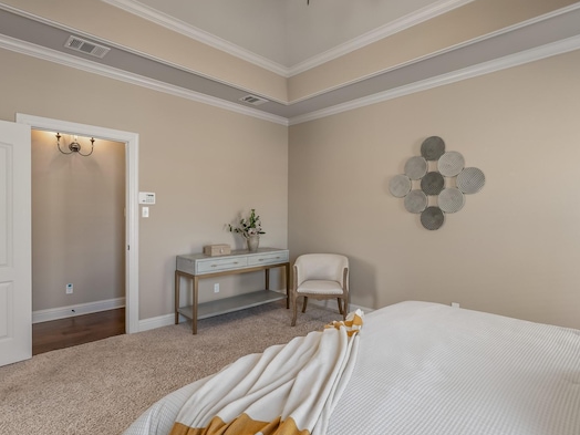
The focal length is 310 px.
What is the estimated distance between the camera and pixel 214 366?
2575mm

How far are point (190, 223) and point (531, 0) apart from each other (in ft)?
12.2

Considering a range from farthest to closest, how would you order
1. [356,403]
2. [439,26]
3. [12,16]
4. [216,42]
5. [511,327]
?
[216,42]
[439,26]
[12,16]
[511,327]
[356,403]

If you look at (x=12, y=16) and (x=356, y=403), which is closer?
(x=356, y=403)

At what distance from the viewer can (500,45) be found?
8.59ft

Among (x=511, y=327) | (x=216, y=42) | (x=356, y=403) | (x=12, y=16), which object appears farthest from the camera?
(x=216, y=42)

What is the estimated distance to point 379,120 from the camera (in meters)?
3.72

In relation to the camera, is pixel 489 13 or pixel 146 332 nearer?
pixel 489 13

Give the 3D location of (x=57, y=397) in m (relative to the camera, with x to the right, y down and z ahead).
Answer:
(-1.59, 1.23, 2.11)

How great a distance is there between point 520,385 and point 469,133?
2544 mm

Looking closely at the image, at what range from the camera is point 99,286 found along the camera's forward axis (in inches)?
162

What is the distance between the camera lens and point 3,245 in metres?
2.55

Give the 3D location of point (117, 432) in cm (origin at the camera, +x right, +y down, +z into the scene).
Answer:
(-100, 125, 180)

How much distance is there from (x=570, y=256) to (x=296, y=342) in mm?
2518

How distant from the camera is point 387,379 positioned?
1184mm

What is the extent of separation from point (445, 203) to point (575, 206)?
0.97m

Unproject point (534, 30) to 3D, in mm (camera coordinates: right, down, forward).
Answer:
(1889, -1448, 2406)

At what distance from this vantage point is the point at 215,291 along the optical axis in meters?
3.97

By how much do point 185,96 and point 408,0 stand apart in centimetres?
250

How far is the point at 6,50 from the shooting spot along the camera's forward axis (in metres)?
2.61

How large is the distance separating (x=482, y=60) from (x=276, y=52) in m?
2.14

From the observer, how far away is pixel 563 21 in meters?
2.29

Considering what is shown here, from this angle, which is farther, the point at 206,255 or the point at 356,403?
the point at 206,255
